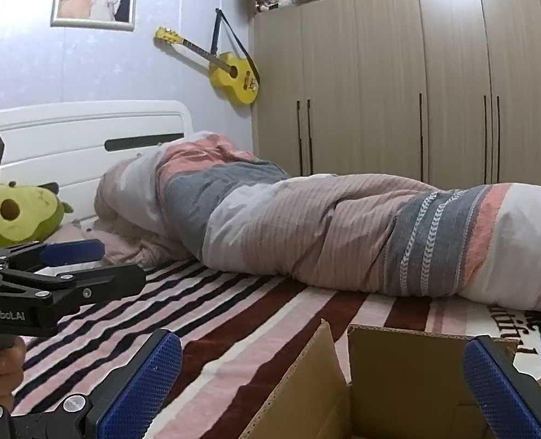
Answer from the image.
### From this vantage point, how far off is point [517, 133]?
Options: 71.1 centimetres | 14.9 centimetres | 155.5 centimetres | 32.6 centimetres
155.5 centimetres

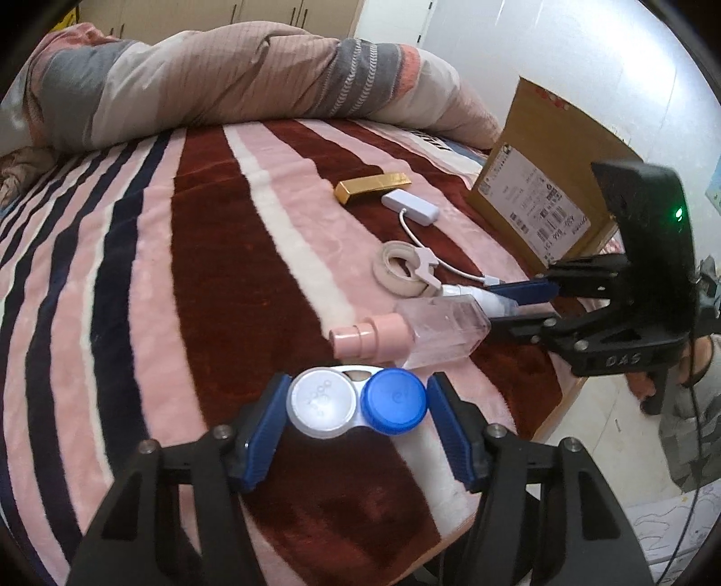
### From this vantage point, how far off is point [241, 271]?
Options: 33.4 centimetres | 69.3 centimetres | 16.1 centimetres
16.1 centimetres

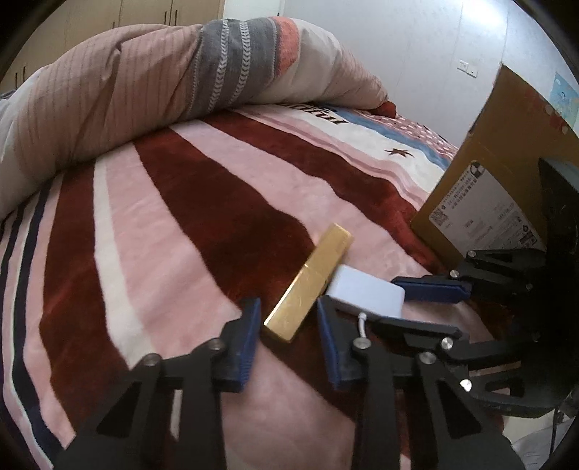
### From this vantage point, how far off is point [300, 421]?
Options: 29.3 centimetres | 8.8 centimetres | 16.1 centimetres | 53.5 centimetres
8.8 centimetres

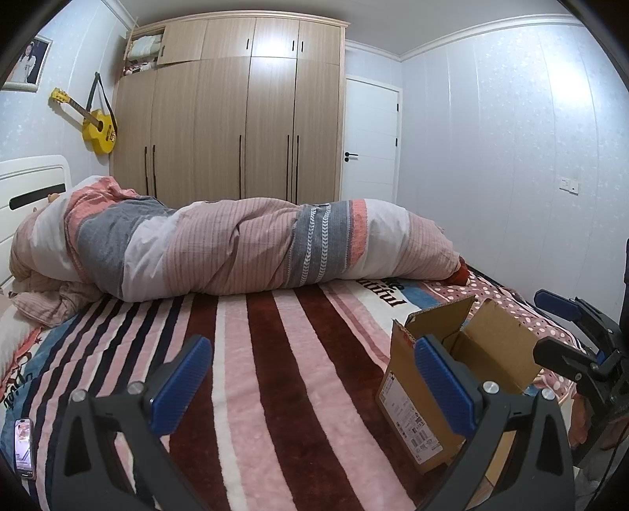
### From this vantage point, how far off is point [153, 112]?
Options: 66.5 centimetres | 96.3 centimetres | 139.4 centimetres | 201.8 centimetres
139.4 centimetres

